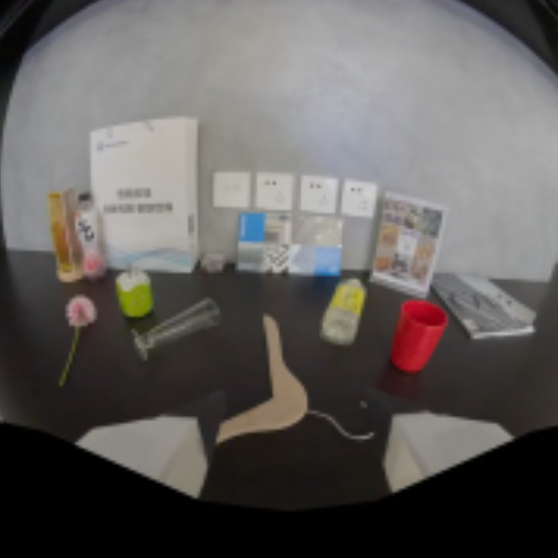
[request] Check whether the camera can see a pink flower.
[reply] Yes
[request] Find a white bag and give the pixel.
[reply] (x=145, y=195)
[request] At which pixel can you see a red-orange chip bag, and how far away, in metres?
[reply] Red-orange chip bag not found
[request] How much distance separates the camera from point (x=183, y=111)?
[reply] Approximately 0.533 m
